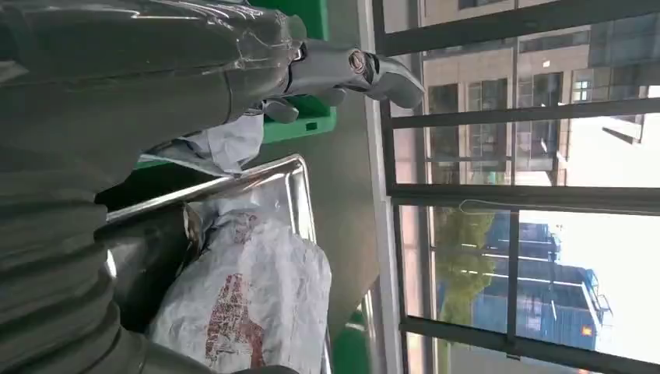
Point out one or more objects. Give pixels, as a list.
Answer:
- tray [290, 183]
- parcel [261, 300]

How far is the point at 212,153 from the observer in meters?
0.145
